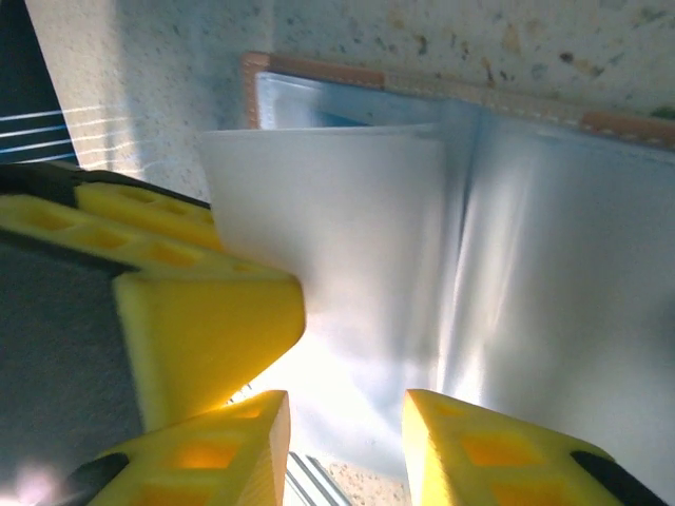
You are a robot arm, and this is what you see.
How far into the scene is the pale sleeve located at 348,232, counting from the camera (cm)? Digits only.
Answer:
9.0
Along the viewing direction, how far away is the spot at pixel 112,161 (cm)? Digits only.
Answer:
35.4
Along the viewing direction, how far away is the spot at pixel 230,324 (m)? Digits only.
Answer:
0.080
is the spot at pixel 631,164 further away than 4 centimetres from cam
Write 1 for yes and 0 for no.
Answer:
1
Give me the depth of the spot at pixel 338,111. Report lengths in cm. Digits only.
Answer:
10.7
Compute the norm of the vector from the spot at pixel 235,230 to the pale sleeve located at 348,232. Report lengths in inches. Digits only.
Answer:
1.2
